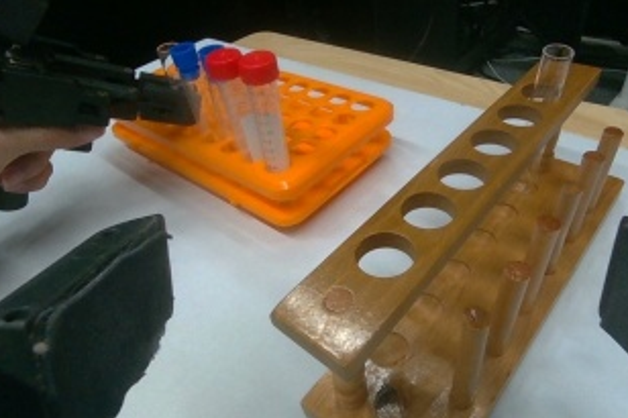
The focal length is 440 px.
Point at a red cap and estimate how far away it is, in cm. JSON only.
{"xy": [257, 64], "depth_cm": 23.0}
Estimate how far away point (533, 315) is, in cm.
22.0
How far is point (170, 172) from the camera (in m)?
0.38
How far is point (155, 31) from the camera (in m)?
1.23
